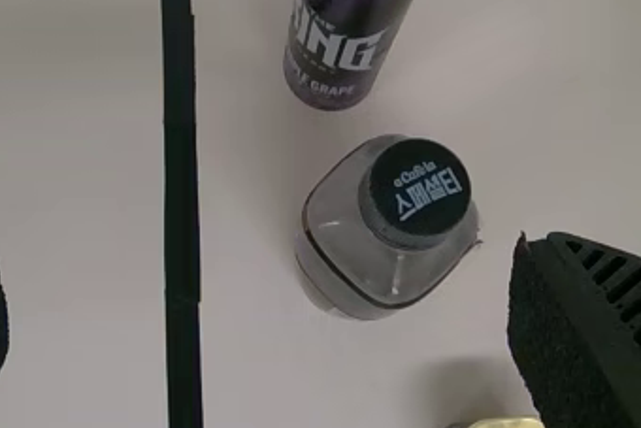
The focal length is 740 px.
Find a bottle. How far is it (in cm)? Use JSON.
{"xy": [387, 230], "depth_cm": 27.2}
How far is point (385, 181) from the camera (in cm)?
27.2
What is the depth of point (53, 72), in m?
0.441
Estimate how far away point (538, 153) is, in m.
0.461
